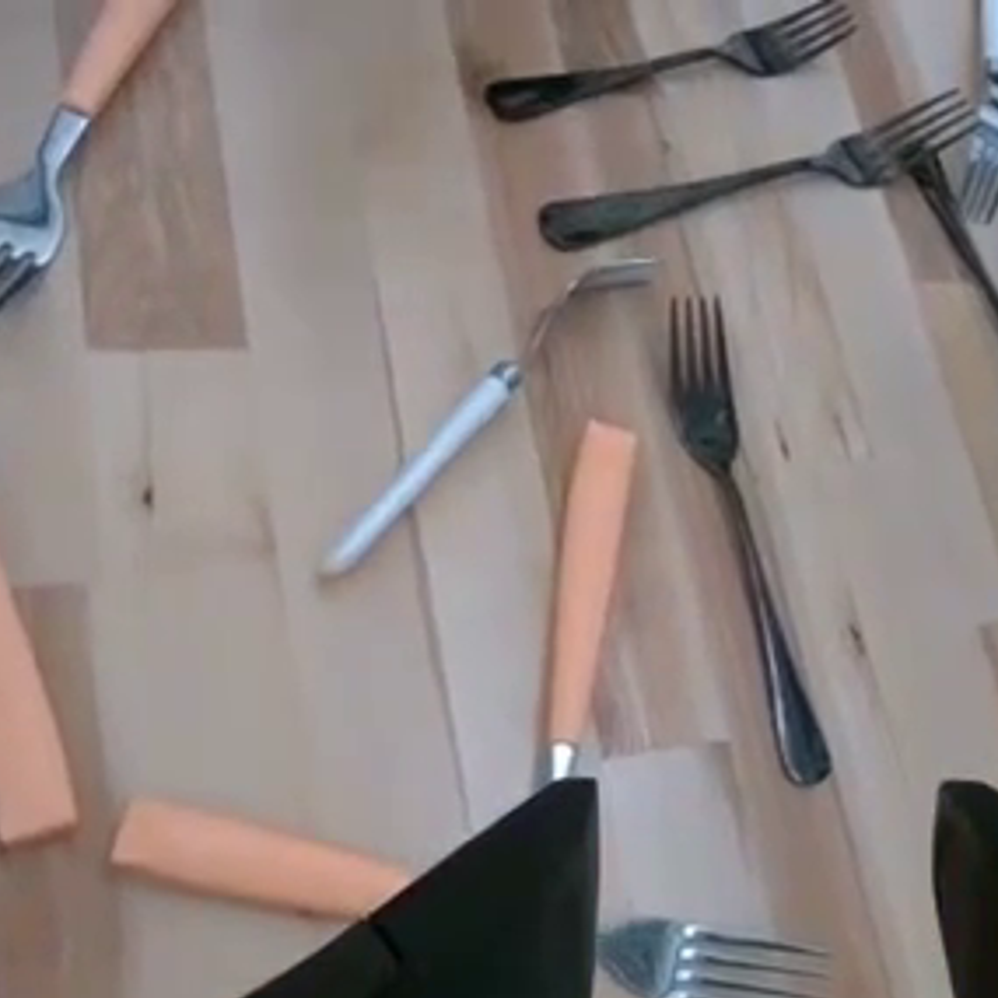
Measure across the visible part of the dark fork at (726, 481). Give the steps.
True span ~ 18.4 cm
Endpoints: (682, 298), (799, 781)
Apparent span = sqrt((799 - 682)**2 + (781 - 298)**2) = 497 px
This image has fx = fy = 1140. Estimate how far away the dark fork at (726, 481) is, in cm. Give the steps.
Distance from the camera = focal length * true span / apparent span = 1140 * 18.4 / 497 = 42.2 cm
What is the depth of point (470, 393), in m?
0.381
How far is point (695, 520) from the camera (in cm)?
39.7
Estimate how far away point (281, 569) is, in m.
0.340
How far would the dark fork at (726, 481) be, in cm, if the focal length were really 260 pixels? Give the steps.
Distance from the camera = focal length * true span / apparent span = 260 * 18.4 / 497 = 9.6 cm
